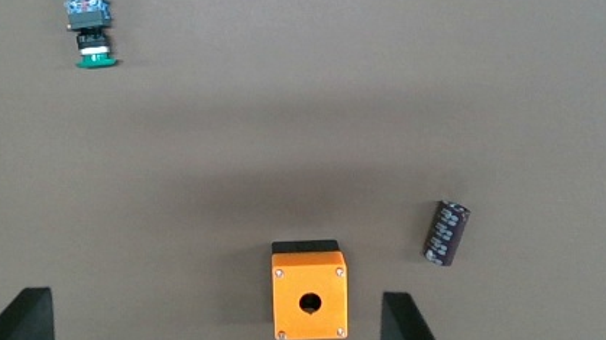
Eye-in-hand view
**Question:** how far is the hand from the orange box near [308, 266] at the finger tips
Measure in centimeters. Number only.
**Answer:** 39.7

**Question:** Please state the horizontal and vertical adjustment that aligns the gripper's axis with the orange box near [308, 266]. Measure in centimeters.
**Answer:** 6.2 to the right and 14.4 down

